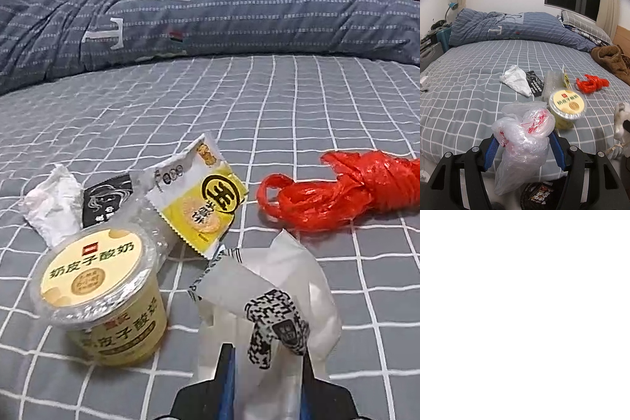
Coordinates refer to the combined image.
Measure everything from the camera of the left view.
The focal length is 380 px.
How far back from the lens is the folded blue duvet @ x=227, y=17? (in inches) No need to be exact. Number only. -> 32
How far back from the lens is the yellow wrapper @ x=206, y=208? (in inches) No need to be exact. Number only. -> 13
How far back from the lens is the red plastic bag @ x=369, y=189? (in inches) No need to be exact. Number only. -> 12
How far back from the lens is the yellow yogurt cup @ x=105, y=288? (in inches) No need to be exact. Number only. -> 8
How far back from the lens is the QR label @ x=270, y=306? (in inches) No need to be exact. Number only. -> 4
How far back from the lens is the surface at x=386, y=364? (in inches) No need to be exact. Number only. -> 8
